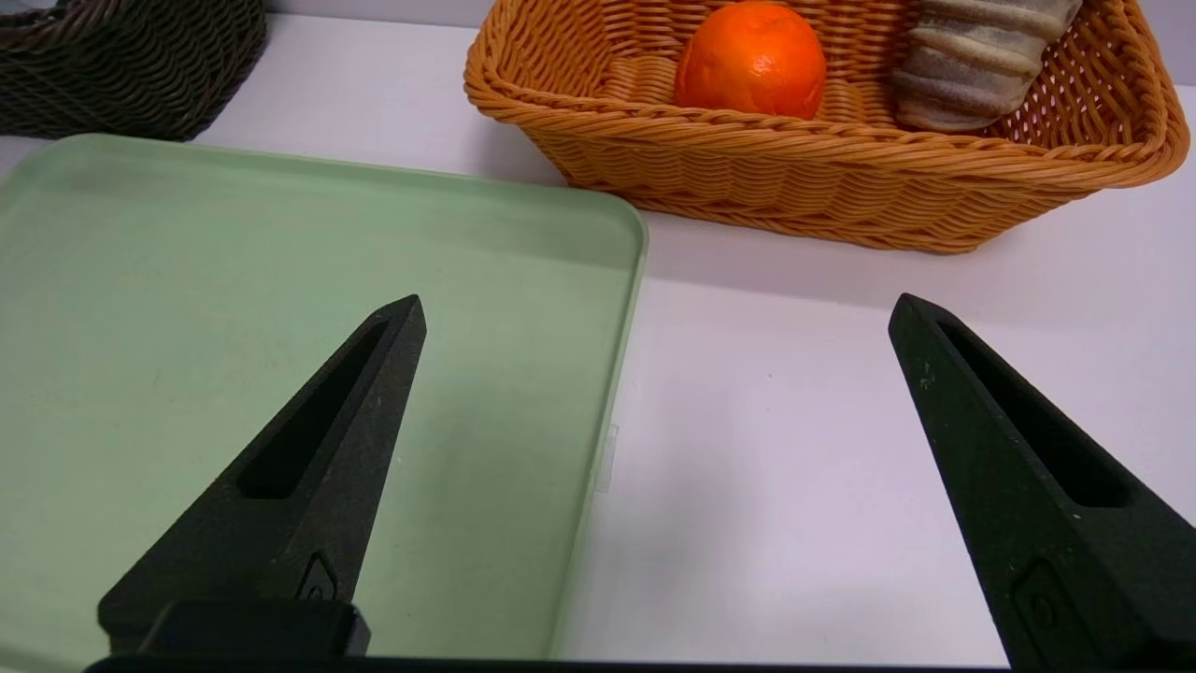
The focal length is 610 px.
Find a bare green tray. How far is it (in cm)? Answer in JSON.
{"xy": [234, 281], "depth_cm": 31.9}
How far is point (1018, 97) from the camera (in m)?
0.305
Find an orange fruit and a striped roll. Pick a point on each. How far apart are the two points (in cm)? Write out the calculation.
Orange fruit: at (750, 58), depth ~ 27.9 cm
Striped roll: at (972, 56), depth ~ 29.6 cm
Gap across the image ~ 11.4 cm
Depth gap = 29.6 - 27.9 = 1.7 cm
Total distance = sqrt(gap across the image**2 + depth gap**2) = sqrt(11.4**2 + 1.7**2) = 11.5 cm
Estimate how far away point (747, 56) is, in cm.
28.0
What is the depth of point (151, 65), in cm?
33.5
